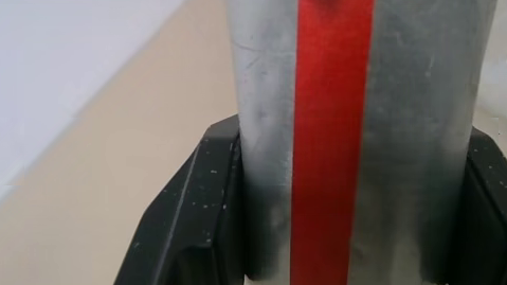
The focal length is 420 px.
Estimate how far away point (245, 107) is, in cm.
6.6
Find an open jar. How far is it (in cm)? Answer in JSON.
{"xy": [358, 58], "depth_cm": 5.6}
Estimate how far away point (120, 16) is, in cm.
49.4
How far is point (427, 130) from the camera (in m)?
0.059
